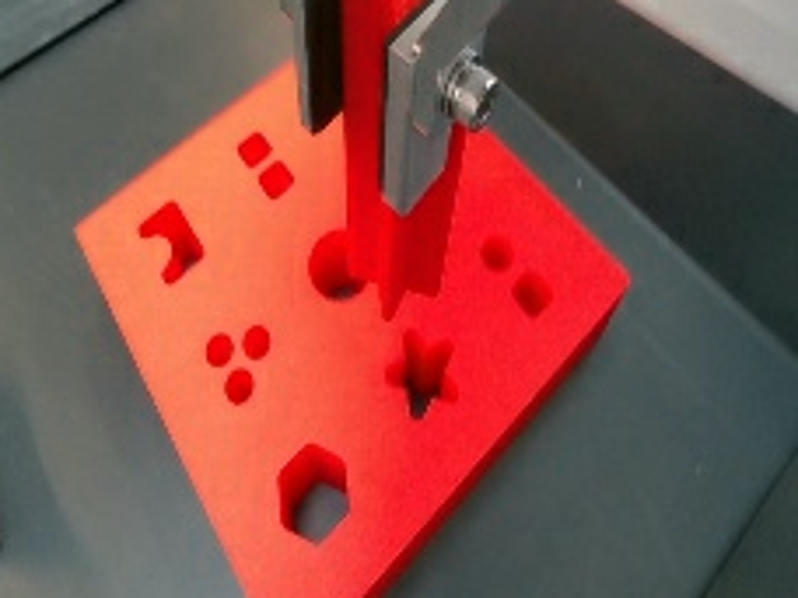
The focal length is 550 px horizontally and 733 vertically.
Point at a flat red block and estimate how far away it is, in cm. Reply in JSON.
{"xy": [516, 368], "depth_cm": 27.5}
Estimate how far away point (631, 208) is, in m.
0.37
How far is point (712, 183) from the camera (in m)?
0.32
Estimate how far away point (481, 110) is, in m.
0.12
